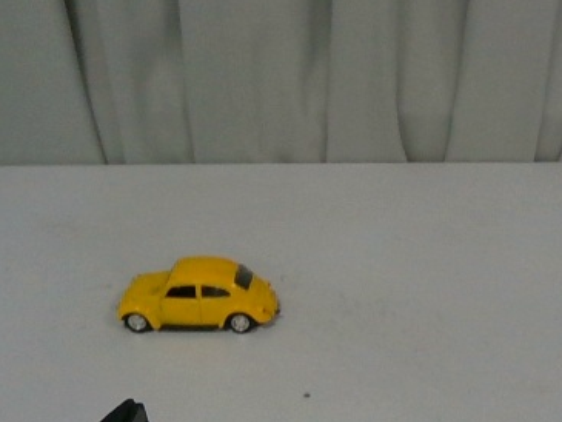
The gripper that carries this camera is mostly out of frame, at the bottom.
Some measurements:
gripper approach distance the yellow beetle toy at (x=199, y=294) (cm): 29.7
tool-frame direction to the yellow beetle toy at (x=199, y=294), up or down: down
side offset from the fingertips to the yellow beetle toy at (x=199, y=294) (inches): left 3.8
